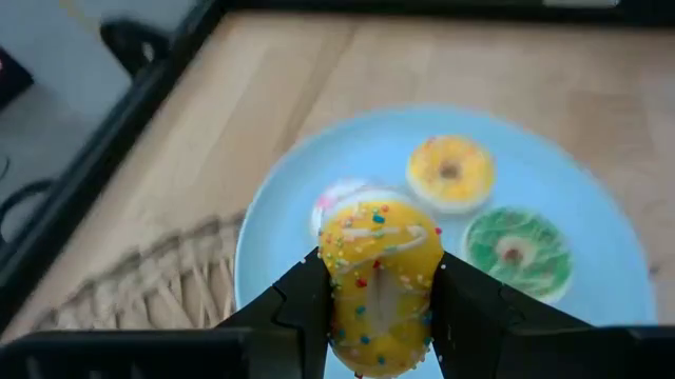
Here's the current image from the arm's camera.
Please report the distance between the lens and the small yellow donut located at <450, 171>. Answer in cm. 16.2
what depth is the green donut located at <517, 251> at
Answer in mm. 138
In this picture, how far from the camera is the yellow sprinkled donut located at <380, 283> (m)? 0.083
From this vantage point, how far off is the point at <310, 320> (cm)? 6.7
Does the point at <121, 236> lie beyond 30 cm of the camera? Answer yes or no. no
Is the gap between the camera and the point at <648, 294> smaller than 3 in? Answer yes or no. no
